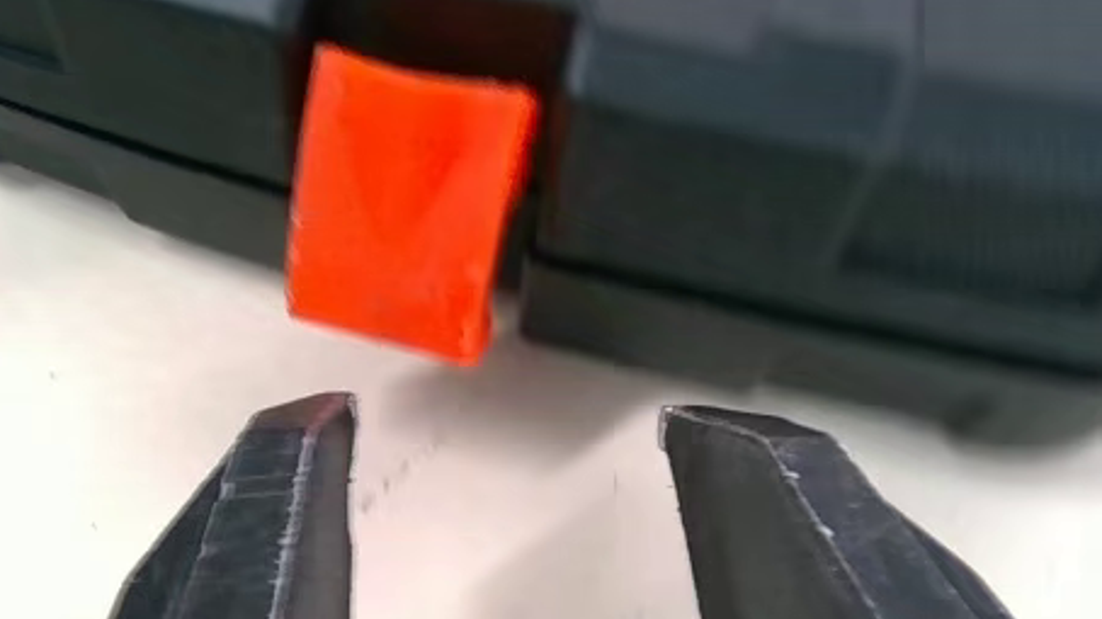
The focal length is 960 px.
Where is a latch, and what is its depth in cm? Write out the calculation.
Position in the image: (413, 197)
Edges: (374, 338), (428, 74)
Apparent size = sqrt((428 - 374)**2 + (338 - 74)**2) = 269 px
Actual size ~ 3.3 cm
Depth = focal length * actual size / apparent size = 960 * 3.3 / 269 = 11.8 cm
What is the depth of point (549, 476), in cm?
14.5
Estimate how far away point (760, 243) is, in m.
0.120
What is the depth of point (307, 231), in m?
0.122
